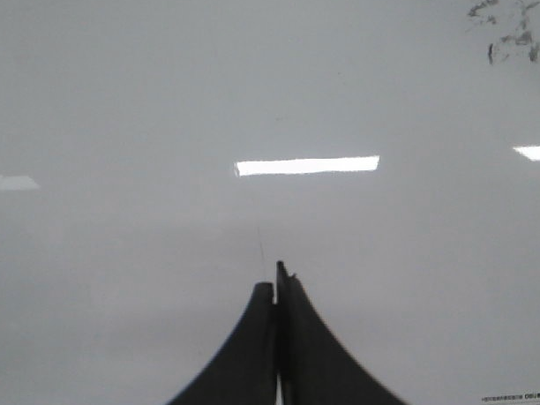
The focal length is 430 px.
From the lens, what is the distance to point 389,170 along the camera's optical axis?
1.036ft

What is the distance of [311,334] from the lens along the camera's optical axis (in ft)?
0.280

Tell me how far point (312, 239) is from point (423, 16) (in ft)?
0.595

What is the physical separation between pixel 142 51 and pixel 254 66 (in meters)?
0.082

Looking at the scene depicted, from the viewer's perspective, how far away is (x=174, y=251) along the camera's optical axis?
0.318 metres

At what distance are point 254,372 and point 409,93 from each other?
0.284 m

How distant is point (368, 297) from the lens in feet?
1.044

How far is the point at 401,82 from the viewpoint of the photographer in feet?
1.034

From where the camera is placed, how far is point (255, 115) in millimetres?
316

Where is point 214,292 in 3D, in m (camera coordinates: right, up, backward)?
(-0.040, -0.065, -0.318)

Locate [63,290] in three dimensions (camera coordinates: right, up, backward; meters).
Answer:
(-0.150, -0.064, -0.321)

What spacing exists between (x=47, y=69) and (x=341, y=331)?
11.34 inches

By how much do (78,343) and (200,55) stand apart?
229mm

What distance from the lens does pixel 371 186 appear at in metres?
0.316

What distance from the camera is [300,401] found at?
67 millimetres

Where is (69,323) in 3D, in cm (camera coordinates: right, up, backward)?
(-14.7, -8.8, -32.2)

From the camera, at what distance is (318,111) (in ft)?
1.035

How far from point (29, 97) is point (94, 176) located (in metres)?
0.075
